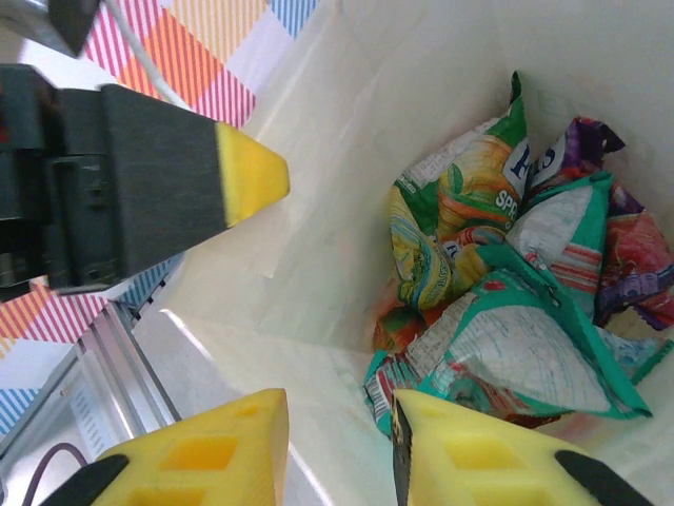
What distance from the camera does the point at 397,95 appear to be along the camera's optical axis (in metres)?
0.219

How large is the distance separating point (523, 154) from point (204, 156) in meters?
0.191

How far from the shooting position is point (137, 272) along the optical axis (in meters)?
0.127

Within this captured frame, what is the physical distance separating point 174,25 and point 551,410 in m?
0.477

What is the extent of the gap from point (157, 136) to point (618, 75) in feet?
0.639

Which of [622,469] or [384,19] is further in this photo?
[384,19]

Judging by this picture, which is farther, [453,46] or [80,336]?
[80,336]

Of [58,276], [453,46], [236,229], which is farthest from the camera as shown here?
[453,46]

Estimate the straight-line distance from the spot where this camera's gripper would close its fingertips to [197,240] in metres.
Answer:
0.074

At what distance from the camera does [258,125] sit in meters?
0.167

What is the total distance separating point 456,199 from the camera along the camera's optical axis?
9.56 inches

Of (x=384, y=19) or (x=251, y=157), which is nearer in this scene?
(x=251, y=157)

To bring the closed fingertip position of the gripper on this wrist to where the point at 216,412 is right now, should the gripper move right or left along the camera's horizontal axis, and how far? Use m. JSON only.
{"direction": "left", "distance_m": 0.023}

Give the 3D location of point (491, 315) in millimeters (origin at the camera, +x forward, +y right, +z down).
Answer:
(199, 77, 30)

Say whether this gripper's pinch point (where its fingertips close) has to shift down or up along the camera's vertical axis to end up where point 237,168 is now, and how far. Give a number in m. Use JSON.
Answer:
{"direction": "up", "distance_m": 0.064}

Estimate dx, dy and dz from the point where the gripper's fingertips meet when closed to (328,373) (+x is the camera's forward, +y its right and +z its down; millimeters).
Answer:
(130, -4, 29)

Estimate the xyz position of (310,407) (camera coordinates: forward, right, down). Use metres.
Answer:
(0.168, -0.009, 0.062)

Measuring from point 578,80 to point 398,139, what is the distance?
3.67 inches

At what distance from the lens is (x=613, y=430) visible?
16.6cm

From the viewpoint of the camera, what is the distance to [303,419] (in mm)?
155

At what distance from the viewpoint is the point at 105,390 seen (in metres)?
0.535

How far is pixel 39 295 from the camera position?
51.2cm

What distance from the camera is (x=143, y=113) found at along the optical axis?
124 millimetres

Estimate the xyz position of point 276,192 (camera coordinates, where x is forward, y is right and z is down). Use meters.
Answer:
(0.157, -0.021, -0.024)

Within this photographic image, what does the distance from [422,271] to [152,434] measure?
0.200 m

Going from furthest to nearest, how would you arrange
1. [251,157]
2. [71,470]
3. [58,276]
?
[71,470] > [251,157] > [58,276]

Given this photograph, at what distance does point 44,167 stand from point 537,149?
26.7 cm
